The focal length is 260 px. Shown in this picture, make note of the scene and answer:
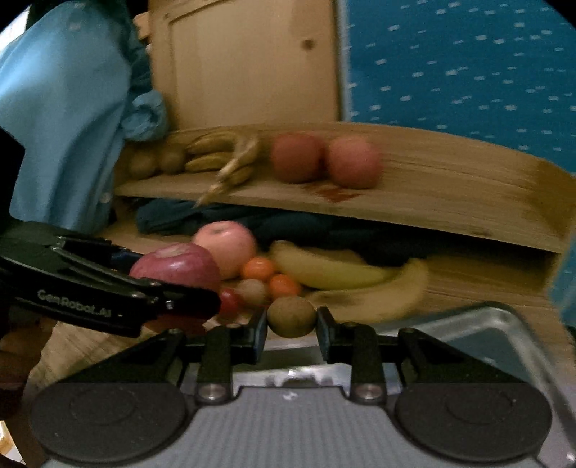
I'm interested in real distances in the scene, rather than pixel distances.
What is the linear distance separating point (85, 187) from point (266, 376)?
401 millimetres

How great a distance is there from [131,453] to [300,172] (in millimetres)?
298

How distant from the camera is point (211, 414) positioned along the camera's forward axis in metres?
0.047

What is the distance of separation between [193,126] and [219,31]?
17.7 cm

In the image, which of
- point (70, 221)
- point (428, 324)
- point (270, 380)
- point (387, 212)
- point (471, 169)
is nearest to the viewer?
point (270, 380)

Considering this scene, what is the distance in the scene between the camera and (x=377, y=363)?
68mm

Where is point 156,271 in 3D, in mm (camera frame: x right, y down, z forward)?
(-78, 13, 143)

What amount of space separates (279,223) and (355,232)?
85 millimetres

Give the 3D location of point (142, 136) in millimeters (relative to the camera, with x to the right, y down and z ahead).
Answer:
(-252, -192, 374)

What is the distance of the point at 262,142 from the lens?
34.0cm

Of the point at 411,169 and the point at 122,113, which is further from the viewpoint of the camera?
the point at 122,113

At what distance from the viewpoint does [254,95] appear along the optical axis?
349 mm

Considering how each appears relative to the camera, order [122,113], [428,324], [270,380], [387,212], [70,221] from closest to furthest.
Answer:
[270,380] < [428,324] < [387,212] < [70,221] < [122,113]

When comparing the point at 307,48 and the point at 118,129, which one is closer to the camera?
the point at 307,48

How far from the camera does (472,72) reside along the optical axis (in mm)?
216

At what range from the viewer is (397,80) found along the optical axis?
0.268m

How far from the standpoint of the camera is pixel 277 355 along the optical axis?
18.3 cm

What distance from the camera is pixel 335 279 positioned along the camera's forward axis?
232 mm

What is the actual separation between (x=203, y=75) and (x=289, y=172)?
0.253 metres

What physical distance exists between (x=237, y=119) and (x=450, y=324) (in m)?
0.396

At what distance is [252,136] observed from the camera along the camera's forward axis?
31.5cm

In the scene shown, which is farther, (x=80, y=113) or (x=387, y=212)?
(x=80, y=113)

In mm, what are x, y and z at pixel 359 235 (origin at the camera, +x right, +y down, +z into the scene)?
(77, -16, 288)
